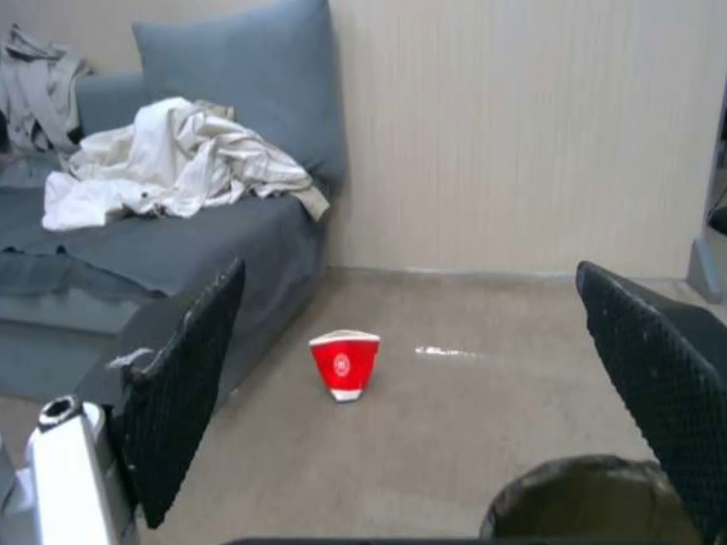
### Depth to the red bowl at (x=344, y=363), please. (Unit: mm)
868 mm

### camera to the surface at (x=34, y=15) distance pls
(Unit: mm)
1483 mm

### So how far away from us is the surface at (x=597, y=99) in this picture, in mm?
1181 mm

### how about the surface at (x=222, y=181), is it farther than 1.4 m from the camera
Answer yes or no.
no

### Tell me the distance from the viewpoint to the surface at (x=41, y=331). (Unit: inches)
32.6 in

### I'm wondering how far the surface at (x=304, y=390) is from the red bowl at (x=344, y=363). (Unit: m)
0.117 m

